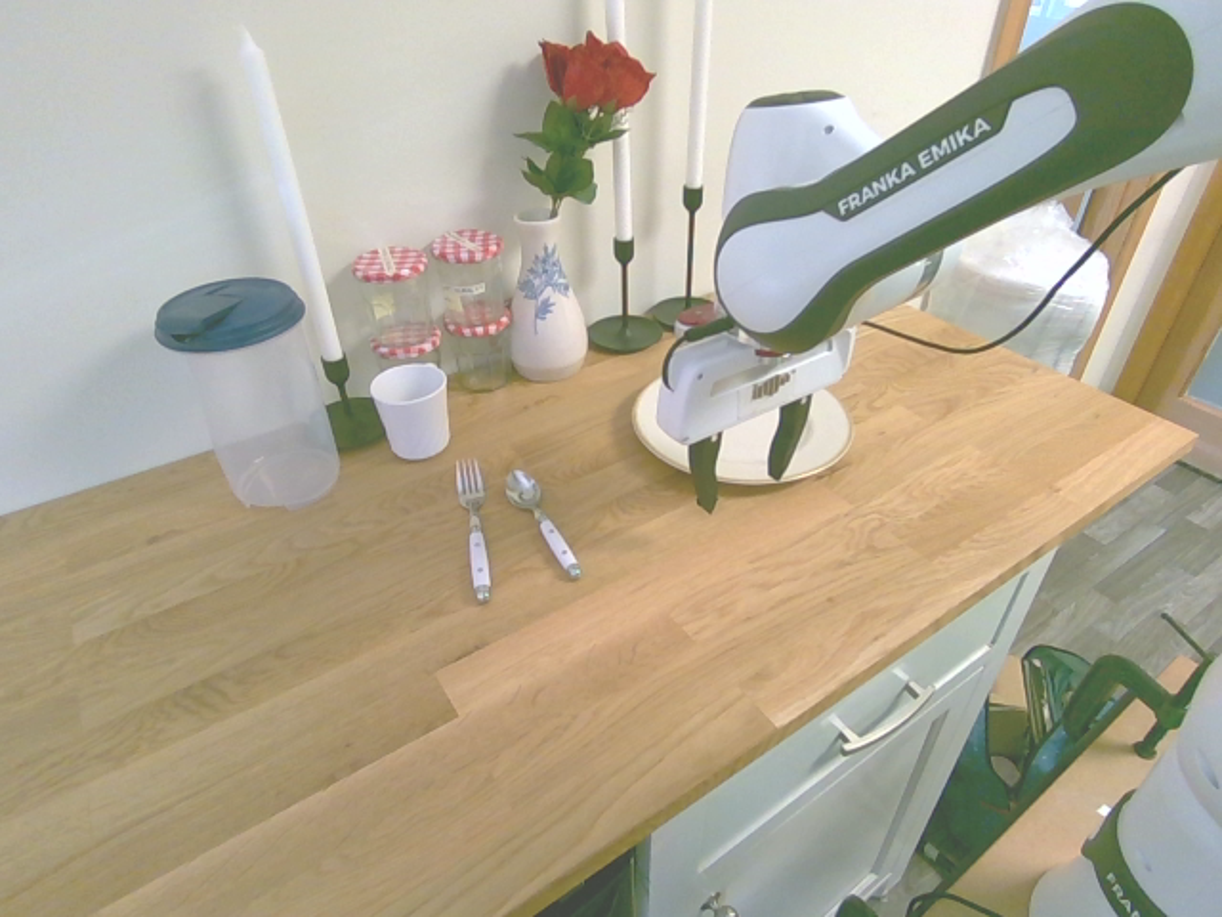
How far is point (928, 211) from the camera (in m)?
0.366
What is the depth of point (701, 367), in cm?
57.9
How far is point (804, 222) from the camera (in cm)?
41.2
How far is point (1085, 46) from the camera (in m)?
0.305
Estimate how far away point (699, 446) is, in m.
0.651
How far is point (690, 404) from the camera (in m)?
0.591
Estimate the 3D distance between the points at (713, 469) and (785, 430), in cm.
9.2
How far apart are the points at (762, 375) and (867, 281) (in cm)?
22.6
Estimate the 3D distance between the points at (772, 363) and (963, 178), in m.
0.283
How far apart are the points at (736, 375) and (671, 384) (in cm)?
5.7
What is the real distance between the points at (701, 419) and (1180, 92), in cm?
36.5
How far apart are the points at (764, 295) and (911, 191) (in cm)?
9.7
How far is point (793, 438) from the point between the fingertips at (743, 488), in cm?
6.6
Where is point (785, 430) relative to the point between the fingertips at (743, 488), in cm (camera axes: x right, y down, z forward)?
3.6, -5.4, -1.7
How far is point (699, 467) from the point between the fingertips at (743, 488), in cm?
7.2
